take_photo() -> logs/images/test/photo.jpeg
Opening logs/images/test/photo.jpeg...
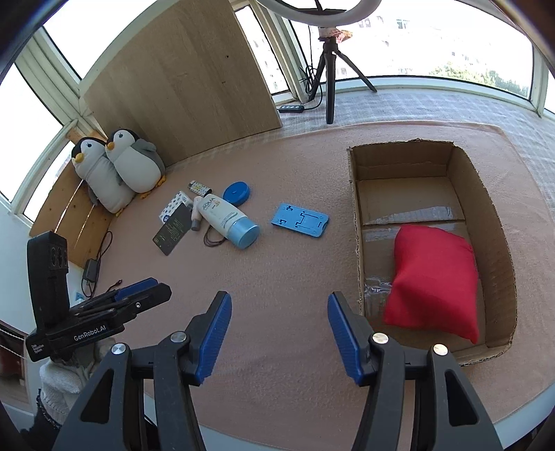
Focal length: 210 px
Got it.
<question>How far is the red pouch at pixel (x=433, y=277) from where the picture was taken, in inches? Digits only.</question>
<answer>5.9</answer>
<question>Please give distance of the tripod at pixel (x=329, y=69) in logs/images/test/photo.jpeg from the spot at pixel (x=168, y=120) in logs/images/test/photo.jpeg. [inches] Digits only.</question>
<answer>16.2</answer>
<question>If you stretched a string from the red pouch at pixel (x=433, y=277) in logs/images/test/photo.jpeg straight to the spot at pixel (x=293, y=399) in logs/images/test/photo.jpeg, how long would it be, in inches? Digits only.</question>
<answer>7.6</answer>
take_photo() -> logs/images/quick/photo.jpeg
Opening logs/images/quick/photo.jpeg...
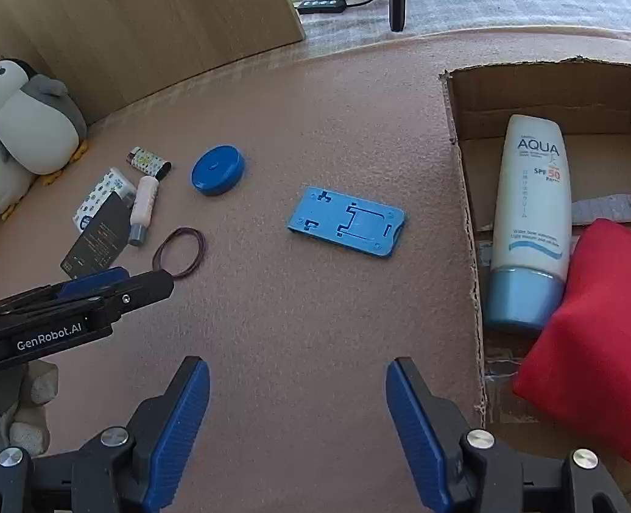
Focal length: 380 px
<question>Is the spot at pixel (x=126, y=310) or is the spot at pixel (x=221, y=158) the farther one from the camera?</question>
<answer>spot at pixel (x=221, y=158)</answer>
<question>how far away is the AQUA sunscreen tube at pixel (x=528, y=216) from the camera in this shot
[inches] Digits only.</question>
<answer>7.0</answer>
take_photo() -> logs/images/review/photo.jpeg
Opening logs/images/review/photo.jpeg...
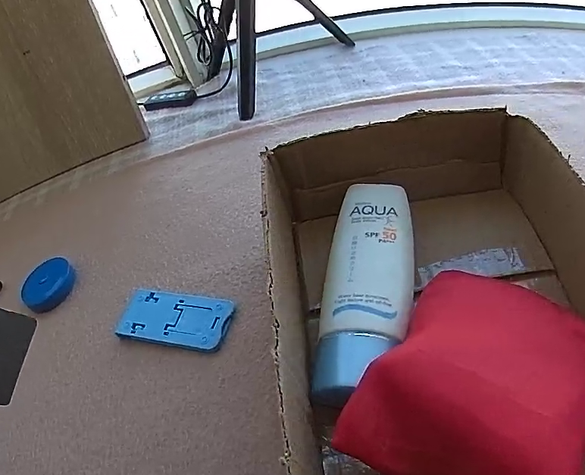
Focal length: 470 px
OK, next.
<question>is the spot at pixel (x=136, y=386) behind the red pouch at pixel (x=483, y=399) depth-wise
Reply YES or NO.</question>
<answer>YES</answer>
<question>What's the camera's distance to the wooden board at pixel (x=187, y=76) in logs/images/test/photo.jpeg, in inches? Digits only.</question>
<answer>13.6</answer>
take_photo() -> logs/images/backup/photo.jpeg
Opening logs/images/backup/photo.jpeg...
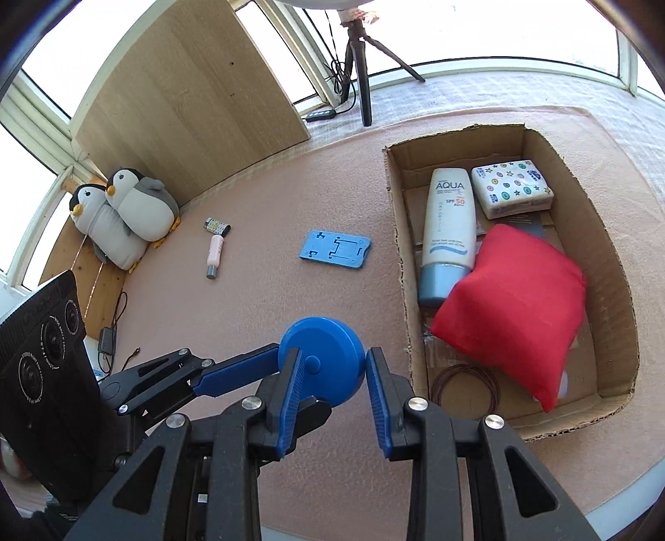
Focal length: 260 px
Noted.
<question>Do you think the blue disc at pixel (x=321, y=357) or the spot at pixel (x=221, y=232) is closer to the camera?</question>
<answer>blue disc at pixel (x=321, y=357)</answer>
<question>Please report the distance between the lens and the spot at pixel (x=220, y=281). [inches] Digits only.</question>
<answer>13.5</answer>
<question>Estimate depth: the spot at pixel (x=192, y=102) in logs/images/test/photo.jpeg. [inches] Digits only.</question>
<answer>15.8</answer>
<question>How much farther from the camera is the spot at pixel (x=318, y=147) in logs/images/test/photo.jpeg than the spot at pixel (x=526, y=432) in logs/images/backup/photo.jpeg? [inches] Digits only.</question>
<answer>9.1</answer>
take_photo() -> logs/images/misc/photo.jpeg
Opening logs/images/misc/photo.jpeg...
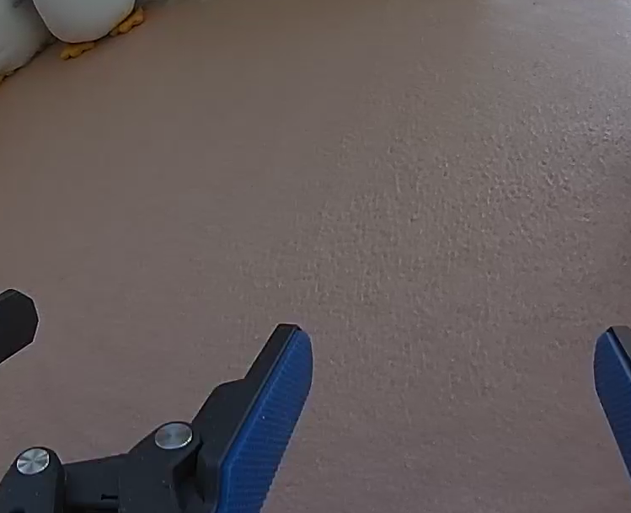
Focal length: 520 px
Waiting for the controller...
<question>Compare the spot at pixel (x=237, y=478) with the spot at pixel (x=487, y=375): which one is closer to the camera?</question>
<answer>spot at pixel (x=237, y=478)</answer>
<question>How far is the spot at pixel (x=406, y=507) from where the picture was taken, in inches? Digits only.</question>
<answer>8.2</answer>
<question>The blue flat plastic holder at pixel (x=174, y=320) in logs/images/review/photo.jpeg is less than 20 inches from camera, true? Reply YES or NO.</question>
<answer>YES</answer>
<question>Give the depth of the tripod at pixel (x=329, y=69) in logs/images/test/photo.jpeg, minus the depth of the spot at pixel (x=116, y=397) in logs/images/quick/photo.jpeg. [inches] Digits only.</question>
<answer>2.2</answer>
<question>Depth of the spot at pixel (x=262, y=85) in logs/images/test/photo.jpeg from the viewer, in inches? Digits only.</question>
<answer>14.2</answer>
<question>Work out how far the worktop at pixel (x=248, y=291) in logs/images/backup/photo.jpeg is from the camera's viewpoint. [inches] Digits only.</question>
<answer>12.2</answer>
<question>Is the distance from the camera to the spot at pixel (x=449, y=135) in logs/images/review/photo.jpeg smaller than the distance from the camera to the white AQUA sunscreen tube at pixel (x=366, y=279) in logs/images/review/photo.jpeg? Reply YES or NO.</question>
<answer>NO</answer>
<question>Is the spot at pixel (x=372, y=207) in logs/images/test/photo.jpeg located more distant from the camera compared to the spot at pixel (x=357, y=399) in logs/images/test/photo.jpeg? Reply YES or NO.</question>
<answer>YES</answer>
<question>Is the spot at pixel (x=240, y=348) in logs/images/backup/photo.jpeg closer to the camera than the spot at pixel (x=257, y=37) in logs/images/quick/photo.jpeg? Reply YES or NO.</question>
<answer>YES</answer>
